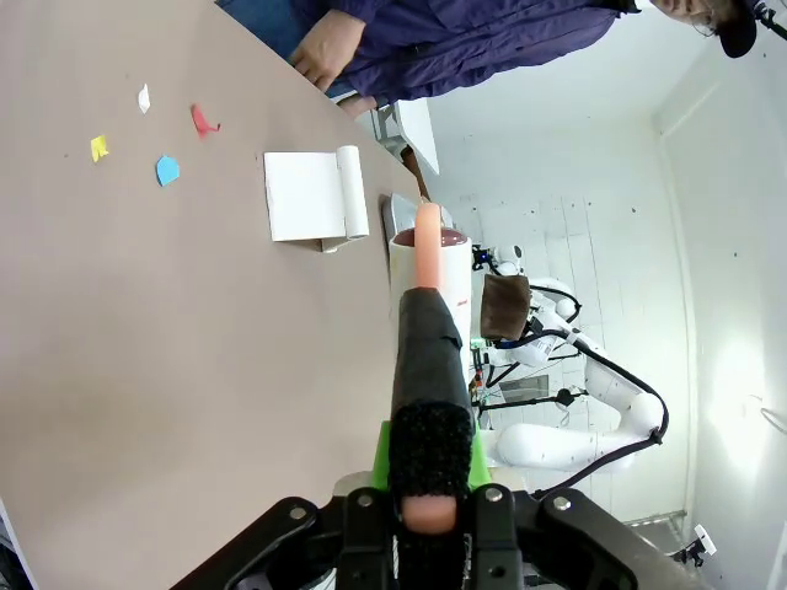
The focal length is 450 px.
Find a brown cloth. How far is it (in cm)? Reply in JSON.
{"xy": [507, 294], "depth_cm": 105.3}
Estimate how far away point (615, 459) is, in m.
0.954
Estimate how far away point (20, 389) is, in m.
0.178
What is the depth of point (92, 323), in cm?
23.7
